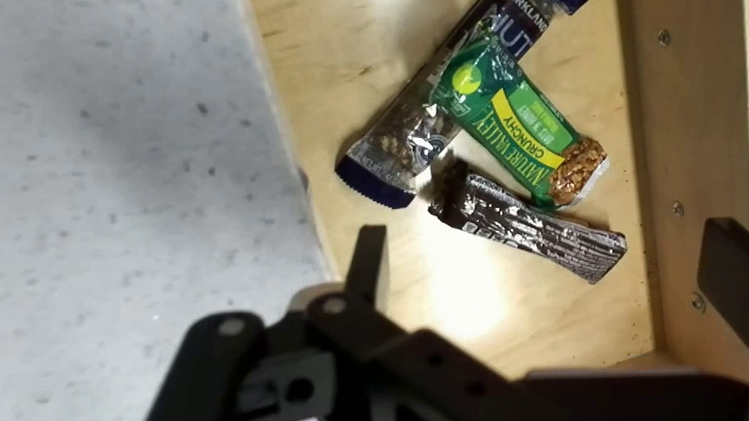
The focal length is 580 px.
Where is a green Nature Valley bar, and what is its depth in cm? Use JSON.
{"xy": [514, 126], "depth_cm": 29.9}
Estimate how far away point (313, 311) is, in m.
0.110
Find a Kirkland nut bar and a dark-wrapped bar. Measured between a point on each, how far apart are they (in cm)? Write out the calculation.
Kirkland nut bar: pixel (407, 130), depth ≈ 30.1 cm
Dark-wrapped bar: pixel (534, 229), depth ≈ 32.6 cm
Gap in the image plane ≈ 8.8 cm
Depth gap = 32.6 − 30.1 = 2.5 cm
Distance = √(gap in the image plane² + depth gap²) = √(8.8² + 2.5²) = 9.1 cm
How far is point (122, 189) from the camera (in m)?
0.149
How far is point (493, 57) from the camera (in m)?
0.277
